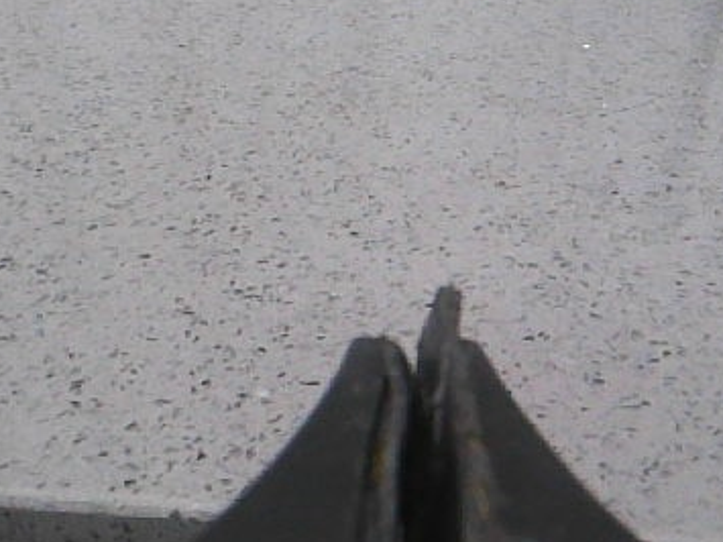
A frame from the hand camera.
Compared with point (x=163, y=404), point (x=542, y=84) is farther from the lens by 5 inches.
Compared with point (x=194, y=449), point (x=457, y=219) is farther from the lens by 3 inches.
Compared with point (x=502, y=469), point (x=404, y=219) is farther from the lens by 7 inches.
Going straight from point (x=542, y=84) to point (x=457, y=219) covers 4 inches.
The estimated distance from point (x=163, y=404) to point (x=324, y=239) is 3 inches.
